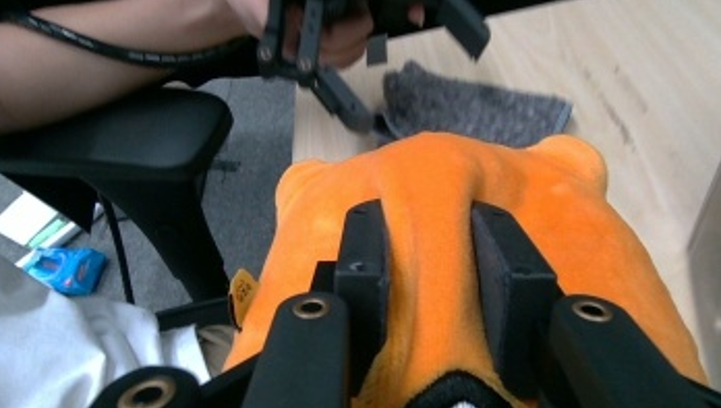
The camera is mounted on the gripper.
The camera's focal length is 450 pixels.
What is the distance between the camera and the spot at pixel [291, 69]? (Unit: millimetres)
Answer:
253 mm
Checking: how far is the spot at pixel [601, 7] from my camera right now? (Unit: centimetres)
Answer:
42.8 cm
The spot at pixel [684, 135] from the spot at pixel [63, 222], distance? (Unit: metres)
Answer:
1.545 m
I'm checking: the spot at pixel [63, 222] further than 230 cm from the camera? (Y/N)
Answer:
N
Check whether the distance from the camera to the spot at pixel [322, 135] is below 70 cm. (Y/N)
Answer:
Y
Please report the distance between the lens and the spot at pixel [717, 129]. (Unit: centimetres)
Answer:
31.3 cm
